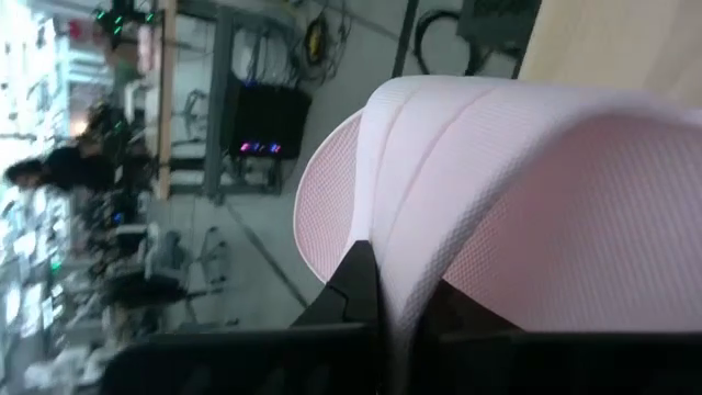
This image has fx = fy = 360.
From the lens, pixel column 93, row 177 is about 2.44 m away.
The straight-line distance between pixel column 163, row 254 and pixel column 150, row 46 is 2.26 m.
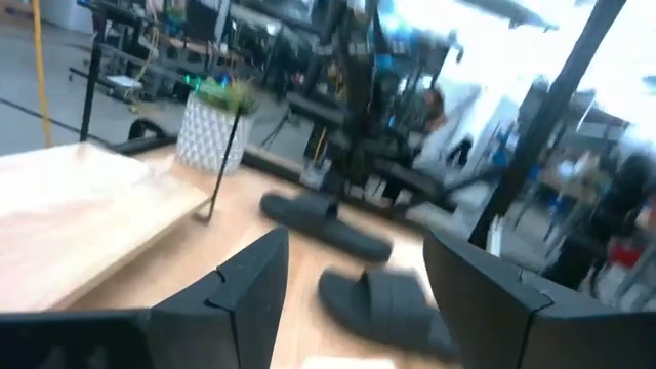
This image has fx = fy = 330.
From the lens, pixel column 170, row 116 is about 3.84 m away.
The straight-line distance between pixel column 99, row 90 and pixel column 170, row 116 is 0.84 m.
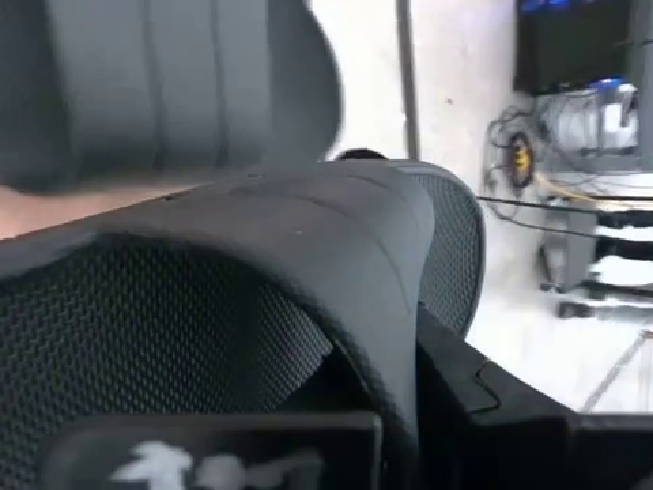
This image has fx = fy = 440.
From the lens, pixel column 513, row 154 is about 2.11 m away.
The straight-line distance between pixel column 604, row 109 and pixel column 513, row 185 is 0.59 m.
